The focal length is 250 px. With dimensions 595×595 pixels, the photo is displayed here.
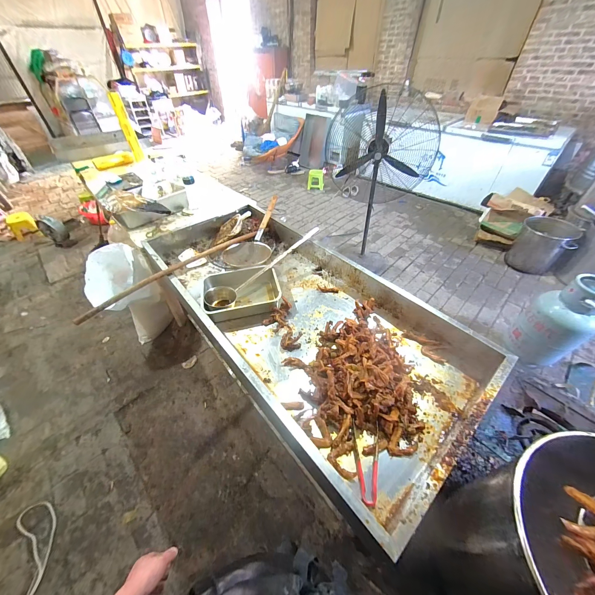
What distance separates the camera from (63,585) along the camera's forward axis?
1074 millimetres

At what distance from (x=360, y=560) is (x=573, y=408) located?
3.955 ft

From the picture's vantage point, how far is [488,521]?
2.069 feet

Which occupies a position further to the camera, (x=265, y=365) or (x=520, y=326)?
(x=520, y=326)

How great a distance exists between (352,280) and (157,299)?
142.2 cm

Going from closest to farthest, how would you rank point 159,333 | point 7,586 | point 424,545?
point 424,545, point 7,586, point 159,333

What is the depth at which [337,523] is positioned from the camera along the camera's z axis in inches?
47.05

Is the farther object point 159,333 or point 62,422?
point 159,333

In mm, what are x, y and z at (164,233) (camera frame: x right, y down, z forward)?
(-859, -412, 1636)

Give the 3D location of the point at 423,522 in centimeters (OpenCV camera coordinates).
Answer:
(42.9, 76.4, 85.8)

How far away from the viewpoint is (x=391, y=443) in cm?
85.3

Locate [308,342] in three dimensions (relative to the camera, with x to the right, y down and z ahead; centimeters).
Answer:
(5.0, 20.6, 117.2)

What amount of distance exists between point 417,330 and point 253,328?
784 mm

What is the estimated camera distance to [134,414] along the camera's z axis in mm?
1613

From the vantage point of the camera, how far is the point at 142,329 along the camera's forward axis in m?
2.05

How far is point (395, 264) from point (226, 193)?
1789 millimetres

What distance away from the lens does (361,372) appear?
98.4 centimetres

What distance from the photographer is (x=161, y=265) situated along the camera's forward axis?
1398 mm

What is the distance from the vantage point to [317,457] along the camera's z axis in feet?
2.34

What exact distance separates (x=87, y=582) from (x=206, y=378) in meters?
0.98

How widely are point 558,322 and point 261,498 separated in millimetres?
1989

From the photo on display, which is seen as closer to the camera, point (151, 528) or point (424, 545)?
point (424, 545)

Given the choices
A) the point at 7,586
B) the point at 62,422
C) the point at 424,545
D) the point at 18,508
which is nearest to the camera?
the point at 424,545
